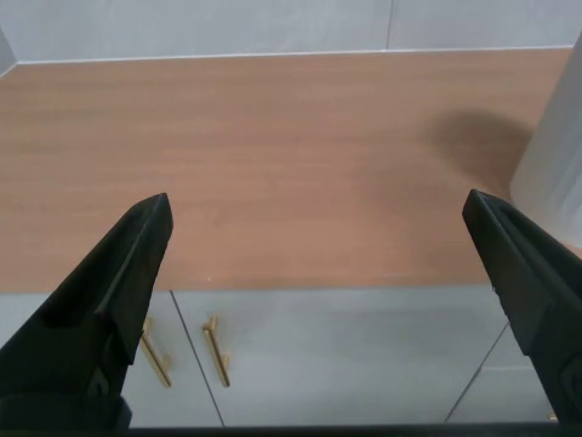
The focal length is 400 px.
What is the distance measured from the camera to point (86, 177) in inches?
20.95

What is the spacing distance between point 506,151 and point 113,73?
0.741 m

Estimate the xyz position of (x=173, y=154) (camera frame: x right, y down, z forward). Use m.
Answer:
(-0.169, -0.092, 0.571)

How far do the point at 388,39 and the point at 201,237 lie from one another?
0.653 metres

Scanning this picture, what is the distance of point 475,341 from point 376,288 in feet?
0.777

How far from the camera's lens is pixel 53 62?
2.800 ft

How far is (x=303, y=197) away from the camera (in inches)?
19.47

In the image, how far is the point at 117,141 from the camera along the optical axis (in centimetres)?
60.0

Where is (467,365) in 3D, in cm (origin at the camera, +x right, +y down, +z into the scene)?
(26.9, 22.4, 59.0)

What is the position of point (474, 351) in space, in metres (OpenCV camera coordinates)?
(0.262, 0.189, 0.553)

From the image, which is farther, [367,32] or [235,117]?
[367,32]

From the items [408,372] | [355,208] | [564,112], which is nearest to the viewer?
[564,112]

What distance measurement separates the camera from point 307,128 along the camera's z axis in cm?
62.5

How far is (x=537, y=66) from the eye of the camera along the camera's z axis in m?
0.800

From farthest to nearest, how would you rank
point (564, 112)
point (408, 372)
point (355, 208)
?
point (408, 372)
point (355, 208)
point (564, 112)

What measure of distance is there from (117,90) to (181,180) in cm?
33.7

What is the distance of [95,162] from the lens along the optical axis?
1.842 feet

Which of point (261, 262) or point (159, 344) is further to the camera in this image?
point (159, 344)

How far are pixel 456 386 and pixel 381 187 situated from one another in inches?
15.17

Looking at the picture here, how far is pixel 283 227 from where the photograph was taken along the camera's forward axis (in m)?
0.453

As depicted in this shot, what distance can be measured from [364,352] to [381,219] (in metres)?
0.202

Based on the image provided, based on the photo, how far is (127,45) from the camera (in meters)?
0.839

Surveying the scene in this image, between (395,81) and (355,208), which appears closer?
(355,208)
